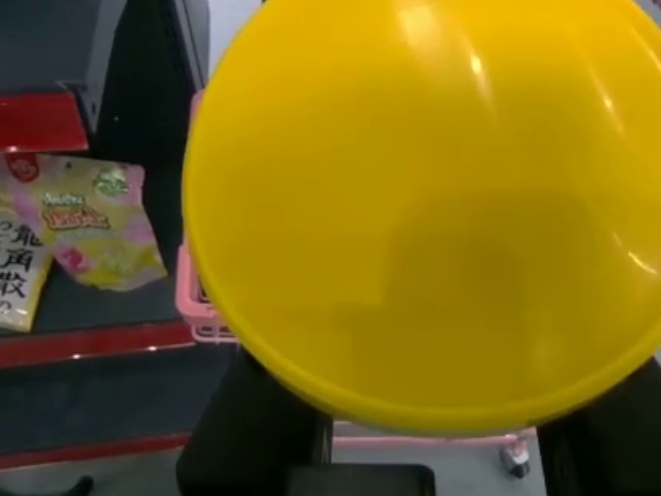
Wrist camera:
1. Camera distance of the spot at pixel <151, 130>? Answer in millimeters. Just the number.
830
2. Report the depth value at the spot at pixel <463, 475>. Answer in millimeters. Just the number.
1104
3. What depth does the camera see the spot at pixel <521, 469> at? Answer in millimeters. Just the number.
1076
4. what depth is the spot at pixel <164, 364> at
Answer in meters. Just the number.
1.122
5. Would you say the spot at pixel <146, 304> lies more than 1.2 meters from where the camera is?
no
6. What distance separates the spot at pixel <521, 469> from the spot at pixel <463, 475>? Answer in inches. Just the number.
4.8
